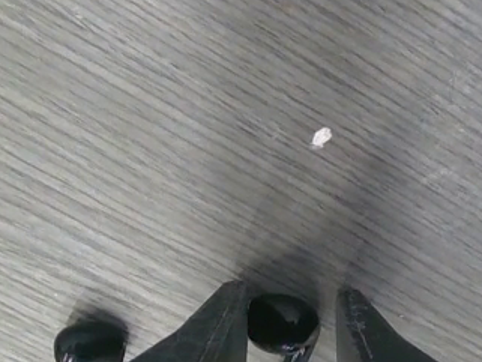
How far off is the black earbud @ x=280, y=320 from the hand's fingertips in inches? Answer: 0.2
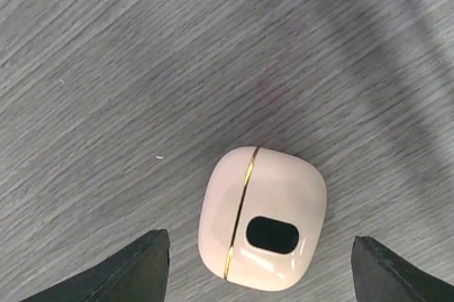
How far off is the closed cream-white charging case @ x=261, y=218 from the hand's fingertips in inches? Answer: 0.5
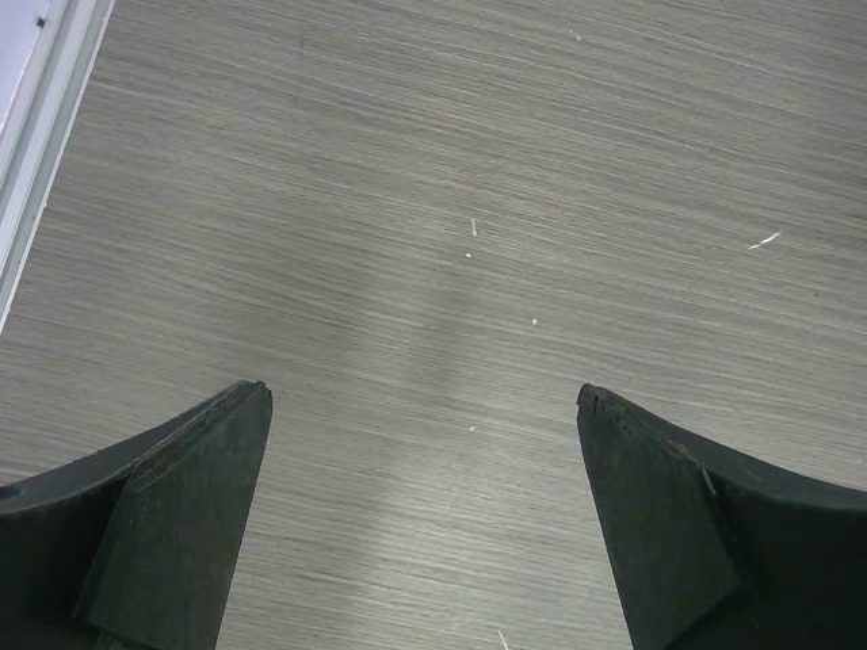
How far off is the metal rail @ x=48, y=129 from the hand's fingertips in inches? Answer: 12.2
